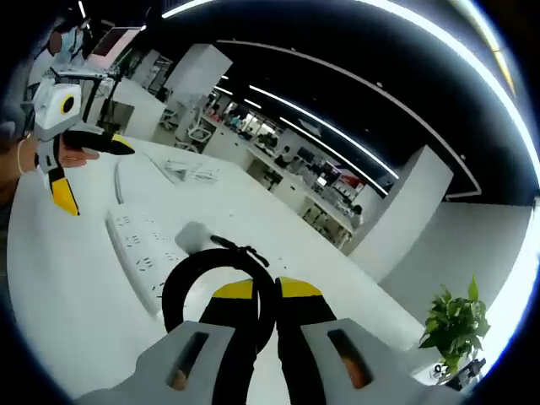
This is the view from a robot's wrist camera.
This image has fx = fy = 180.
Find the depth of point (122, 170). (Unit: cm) about 36.0 cm
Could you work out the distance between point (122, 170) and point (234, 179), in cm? about 59.1 cm
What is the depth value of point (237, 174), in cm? about 104.9 cm
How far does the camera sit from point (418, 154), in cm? about 208.3 cm
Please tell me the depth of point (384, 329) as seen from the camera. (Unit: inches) about 17.8 in
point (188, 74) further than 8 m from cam no
